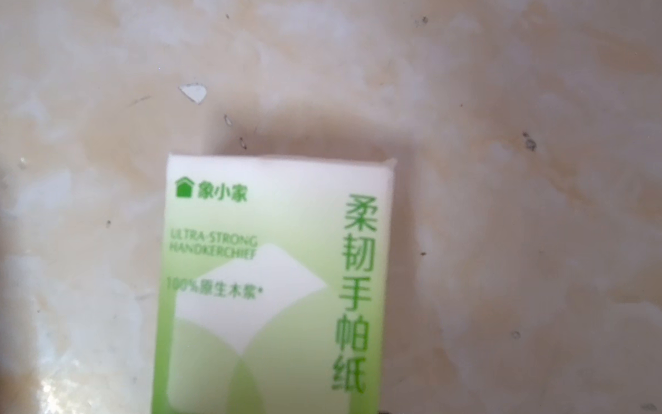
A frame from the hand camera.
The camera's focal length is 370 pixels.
The green pack at x=275, y=309 is at a depth of 7.9 centimeters.
The floor at x=530, y=194 lies at a distance from the green pack at x=275, y=309 of about 8.7 centimeters.
The direct distance between pixel x=157, y=74 and pixel x=582, y=251 works out to 13.5 centimeters.
In this photo, of pixel x=464, y=137 and pixel x=300, y=272, the one closer to the camera is pixel x=300, y=272.
Out of pixel x=104, y=271 and pixel x=582, y=251, the one further from the camera is pixel x=582, y=251.
The actual distance between pixel x=236, y=302 and pixel x=464, y=137 is close to 8.4 centimeters.
Ranking pixel x=236, y=302 and pixel x=157, y=74 by depth, the farther comes out as pixel x=157, y=74.
